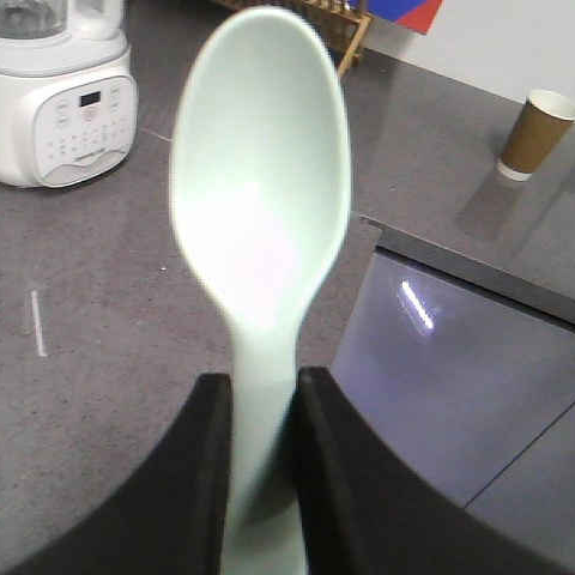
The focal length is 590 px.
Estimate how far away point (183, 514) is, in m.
0.070
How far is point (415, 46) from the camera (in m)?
1.250
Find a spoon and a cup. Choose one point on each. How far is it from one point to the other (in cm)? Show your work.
Spoon: at (261, 144), depth ≈ 14.6 cm
Cup: at (549, 114), depth ≈ 91.7 cm
Offset in the image plane ≈ 48.0 cm
Depth offset = 91.7 - 14.6 = 77.1 cm
Distance = sqrt(offset in the image plane^2 + depth offset^2) = sqrt(48.0^2 + 77.1^2) = 90.8 cm
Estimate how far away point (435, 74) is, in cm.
122.2
